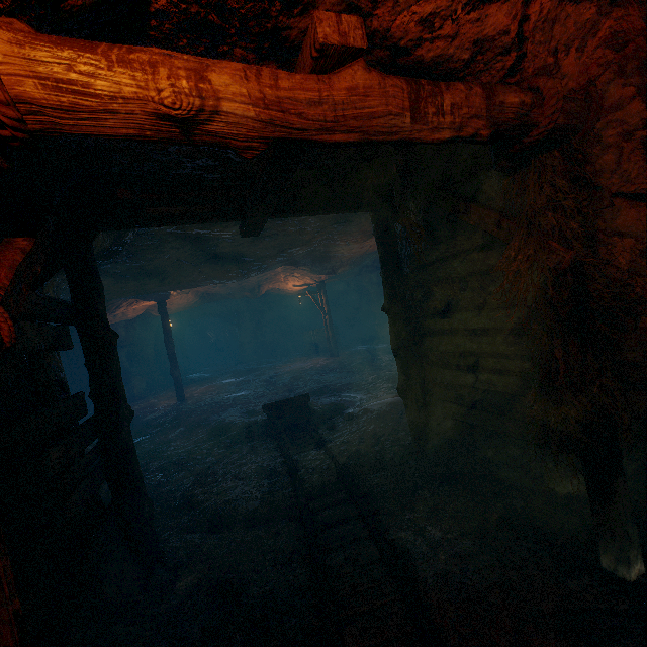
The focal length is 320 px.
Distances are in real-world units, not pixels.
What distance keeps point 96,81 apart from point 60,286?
628 cm

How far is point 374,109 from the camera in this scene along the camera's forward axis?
5.93ft

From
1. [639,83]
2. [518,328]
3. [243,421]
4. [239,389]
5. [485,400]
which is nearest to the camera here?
[639,83]

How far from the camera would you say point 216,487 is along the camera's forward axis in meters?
5.47

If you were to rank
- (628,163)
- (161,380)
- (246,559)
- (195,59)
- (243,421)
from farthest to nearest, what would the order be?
(161,380) > (243,421) > (246,559) > (628,163) > (195,59)

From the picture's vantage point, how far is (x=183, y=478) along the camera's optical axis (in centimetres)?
632

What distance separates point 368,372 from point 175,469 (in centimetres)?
816

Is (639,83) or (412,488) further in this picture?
(412,488)

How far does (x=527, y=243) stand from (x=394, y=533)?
3474mm

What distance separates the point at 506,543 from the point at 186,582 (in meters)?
3.49

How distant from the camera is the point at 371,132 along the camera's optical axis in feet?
6.25

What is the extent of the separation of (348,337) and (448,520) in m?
22.3

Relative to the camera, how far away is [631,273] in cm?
269

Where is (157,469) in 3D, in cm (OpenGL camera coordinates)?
(-362, -318, -704)

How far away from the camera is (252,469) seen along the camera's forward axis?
5938 millimetres

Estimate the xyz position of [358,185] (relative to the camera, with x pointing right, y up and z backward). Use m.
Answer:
(0.43, 1.69, -3.96)

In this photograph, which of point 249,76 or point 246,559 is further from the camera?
point 246,559

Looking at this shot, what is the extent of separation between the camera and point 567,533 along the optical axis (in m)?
3.34

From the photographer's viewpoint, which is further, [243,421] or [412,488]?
[243,421]

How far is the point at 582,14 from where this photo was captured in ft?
7.00

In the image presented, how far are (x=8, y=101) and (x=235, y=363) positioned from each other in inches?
1109

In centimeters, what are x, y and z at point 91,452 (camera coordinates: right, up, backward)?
(-240, -134, -335)

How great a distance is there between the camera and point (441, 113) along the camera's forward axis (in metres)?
1.96
